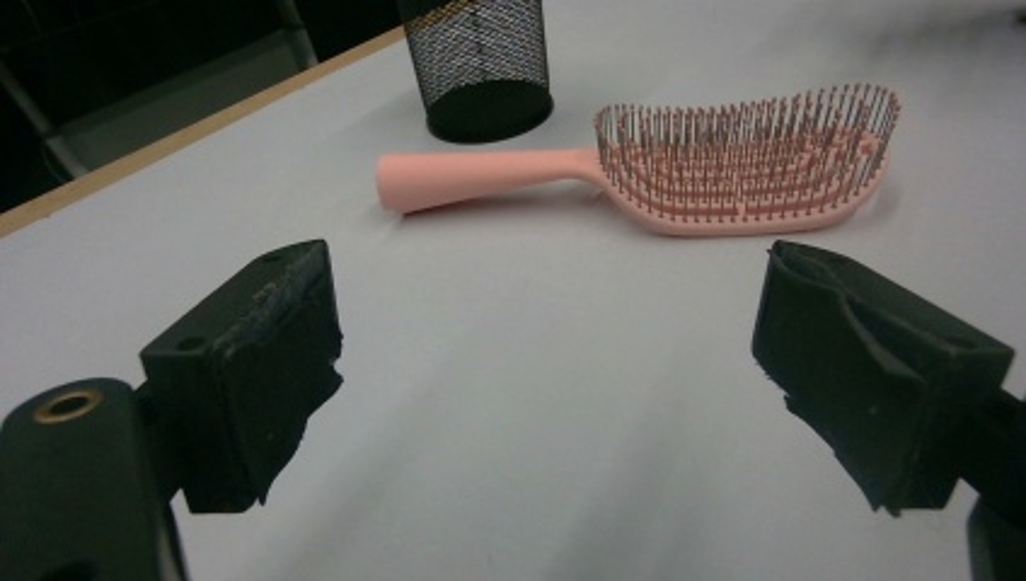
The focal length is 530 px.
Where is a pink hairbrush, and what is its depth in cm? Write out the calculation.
Pixel: (768, 165)
Opposite edges: (381, 195), (887, 152)
Span in the image = √((887 − 381)² + (195 − 152)²) = 508 px
True span ≈ 22.0 cm
Distance from the camera = focal length × true span / span in the image = 530 × 22.0 / 508 = 23.0 cm
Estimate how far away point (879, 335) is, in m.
0.07
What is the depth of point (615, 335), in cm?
19.2
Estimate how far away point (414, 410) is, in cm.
18.0
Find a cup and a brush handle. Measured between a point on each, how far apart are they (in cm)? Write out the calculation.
Cup: pixel (475, 39), depth ≈ 28.5 cm
Brush handle: pixel (424, 180), depth ≈ 25.3 cm
Offset in the image plane ≈ 8.6 cm
Depth offset = 28.5 − 25.3 = 3.2 cm
Straight-line distance = √(offset in the image plane² + depth offset²) = √(8.6² + 3.2²) = 9.2 cm
